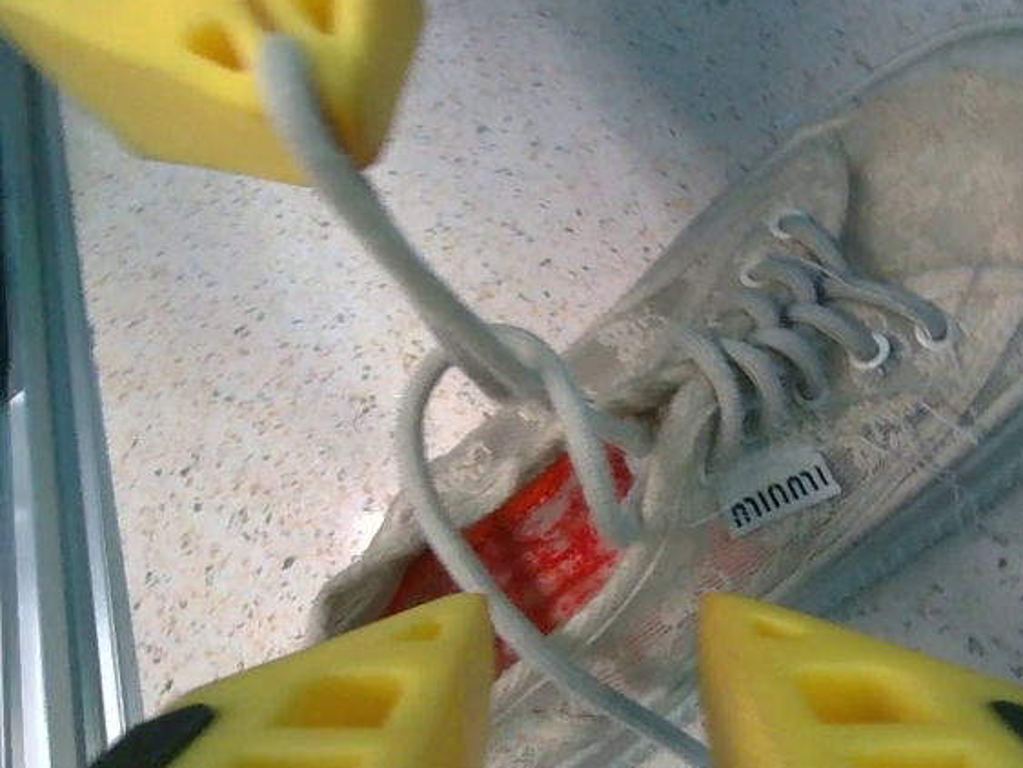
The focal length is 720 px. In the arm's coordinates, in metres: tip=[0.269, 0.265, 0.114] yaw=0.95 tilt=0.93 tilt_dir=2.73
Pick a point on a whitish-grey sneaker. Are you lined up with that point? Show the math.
Whitish-grey sneaker: pixel (860, 348)
Where the gripper would land, going straight down: (669, 653)
Gap right in the picture ≈ 0.045 m
Gap up in the picture ≈ 0.058 m
Picture right, in the arm's axes = (cos(yaw), sin(yaw)) = (cos(0.95), sin(0.95)) = (0.582, 0.813)
Picture up, in the arm's axes = (-sin(yaw), cos(yaw)) = (-0.813, 0.582)
Move = gap right × picture right + gap up × picture up = 0.045 × (0.582, 0.813) + 0.058 × (-0.813, 0.582) = (-0.021, 0.070) m
Target = tip + move = (0.269, 0.265) + (-0.021, 0.070) = (0.248, 0.335) m
Length of the move = √((-0.021)² + 0.070²) = 0.073 m
Lined up (within 0.02 m)? 0.073 ≥ 0.02, so no
